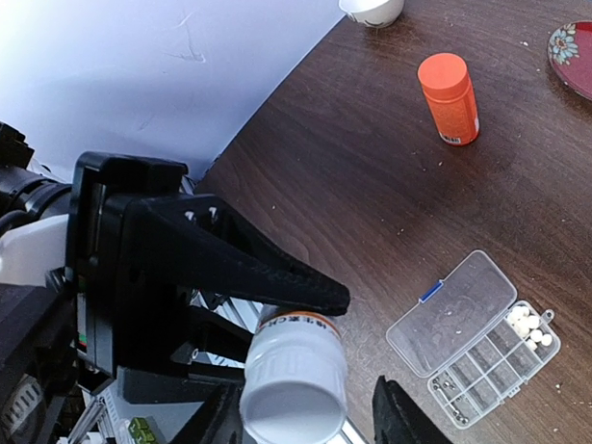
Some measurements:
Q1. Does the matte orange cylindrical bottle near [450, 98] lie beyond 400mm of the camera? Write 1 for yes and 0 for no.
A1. 0

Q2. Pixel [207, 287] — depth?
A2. 10.0cm

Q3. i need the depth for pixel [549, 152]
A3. 28.6cm

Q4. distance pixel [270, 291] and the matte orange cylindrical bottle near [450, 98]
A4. 27.9cm

